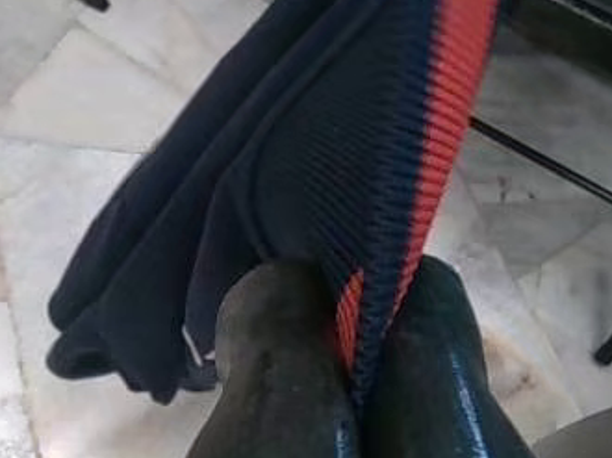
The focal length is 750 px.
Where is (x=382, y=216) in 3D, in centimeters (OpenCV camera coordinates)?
(0.7, -0.1, 7.1)

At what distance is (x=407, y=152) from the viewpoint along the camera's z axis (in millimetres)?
71

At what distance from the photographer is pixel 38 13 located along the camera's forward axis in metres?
1.021

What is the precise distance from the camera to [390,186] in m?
0.072

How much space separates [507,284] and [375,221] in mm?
952

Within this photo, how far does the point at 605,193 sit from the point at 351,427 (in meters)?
0.968

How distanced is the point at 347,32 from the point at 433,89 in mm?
30

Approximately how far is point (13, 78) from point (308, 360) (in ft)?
3.233

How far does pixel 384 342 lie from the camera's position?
0.226 ft

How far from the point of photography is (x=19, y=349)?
2.524 ft

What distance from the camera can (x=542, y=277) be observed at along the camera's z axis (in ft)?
3.307

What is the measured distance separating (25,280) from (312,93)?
2.540 ft

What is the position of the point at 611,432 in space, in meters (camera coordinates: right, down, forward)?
(0.154, 0.104, 0.380)

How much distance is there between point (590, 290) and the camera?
1.019m

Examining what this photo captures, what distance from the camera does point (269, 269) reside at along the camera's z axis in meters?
0.079

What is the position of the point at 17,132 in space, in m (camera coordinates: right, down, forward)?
(-0.355, -0.119, 0.912)

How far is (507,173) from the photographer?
1.090 meters
